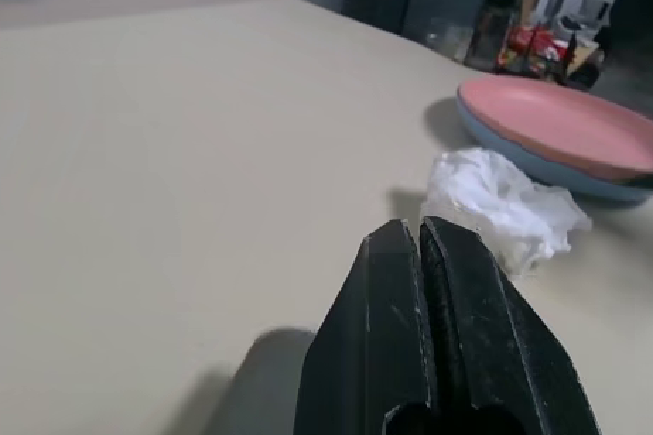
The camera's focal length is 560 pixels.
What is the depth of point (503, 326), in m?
0.066
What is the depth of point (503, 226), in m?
0.283
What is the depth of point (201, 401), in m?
0.187
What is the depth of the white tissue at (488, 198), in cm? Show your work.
Real span ≈ 8.3 cm
Edges: (436, 162), (565, 251)
Apparent span = √((565 - 436)² + (251 - 162)²) = 157 px
Distance = focal length × real span / apparent span = 560 × 8.3 / 157 = 29.6 cm
